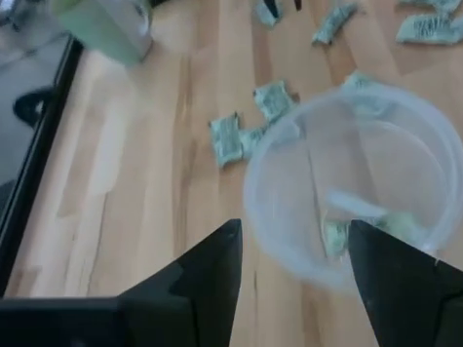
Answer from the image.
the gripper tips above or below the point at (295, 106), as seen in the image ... below
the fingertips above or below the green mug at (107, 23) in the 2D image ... below
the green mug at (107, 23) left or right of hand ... left
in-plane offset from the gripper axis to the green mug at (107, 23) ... 208 millimeters to the left / 103 millimeters up
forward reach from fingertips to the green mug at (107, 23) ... 328 millimeters
